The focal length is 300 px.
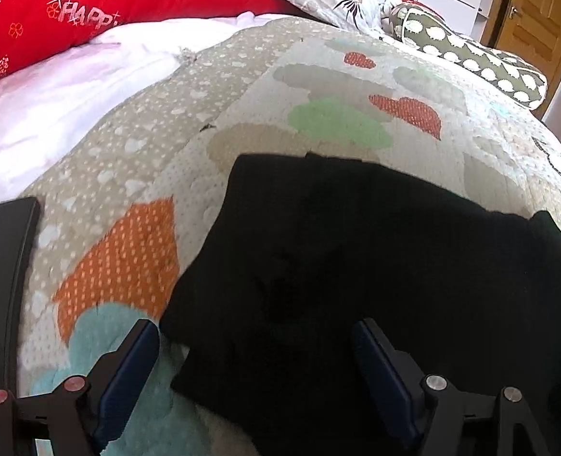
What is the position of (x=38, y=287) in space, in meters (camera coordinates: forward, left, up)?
(0.124, 0.135, -0.032)

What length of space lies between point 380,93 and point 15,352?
40.7 centimetres

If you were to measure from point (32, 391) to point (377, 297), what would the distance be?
174 millimetres

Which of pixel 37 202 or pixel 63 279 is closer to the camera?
pixel 63 279

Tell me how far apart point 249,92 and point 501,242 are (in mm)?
256

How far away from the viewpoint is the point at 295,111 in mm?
259

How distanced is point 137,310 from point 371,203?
0.130m

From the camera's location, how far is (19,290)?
4.56 inches

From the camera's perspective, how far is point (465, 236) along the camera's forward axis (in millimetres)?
155

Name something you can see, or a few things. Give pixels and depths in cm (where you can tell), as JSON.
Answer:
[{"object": "wooden door", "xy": [548, 0]}, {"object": "heart-patterned quilt", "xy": [222, 110], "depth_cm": 24.7}, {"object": "green dotted bolster", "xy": [471, 58], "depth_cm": 48.2}]

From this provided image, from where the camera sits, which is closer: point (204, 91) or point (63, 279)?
point (63, 279)

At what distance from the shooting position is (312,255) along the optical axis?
12.9cm

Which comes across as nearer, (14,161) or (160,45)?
(14,161)

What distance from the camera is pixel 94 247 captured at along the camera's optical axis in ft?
0.476

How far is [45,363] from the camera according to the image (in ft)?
0.328

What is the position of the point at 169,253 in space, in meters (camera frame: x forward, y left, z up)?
(0.151, 0.059, -0.013)

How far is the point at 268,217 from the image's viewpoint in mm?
136

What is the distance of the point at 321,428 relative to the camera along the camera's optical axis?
0.092 meters
